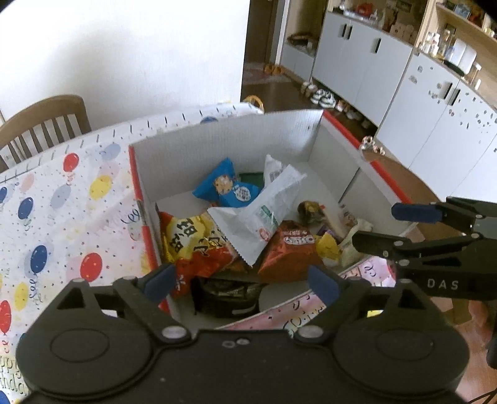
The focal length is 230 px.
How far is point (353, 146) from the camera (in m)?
0.276
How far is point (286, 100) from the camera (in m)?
2.030
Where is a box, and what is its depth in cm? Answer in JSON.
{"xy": [171, 163], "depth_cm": 27.7}
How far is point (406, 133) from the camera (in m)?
1.372
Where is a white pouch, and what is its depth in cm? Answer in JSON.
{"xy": [251, 226], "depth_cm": 23.3}
